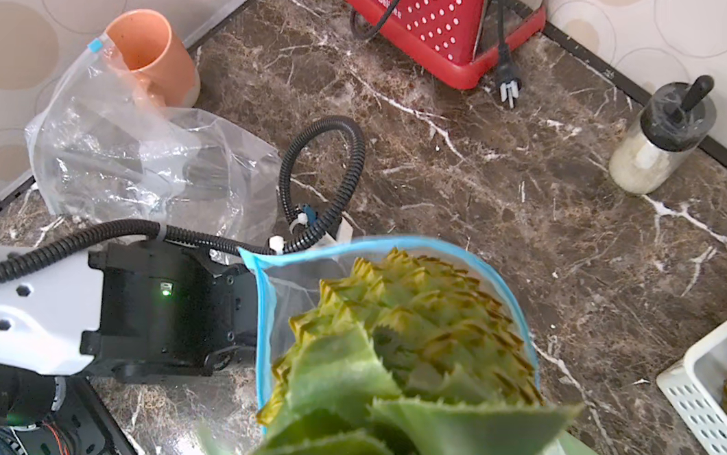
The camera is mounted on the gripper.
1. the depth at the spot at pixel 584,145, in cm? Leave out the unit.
57.9
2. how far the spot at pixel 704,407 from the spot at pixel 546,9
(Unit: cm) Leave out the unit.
52.3
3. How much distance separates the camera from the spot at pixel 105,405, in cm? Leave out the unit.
52.3
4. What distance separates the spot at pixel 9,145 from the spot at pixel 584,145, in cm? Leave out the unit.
77.2
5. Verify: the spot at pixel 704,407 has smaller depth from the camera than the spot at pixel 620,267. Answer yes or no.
Yes
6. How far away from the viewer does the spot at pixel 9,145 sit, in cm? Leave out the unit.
67.4
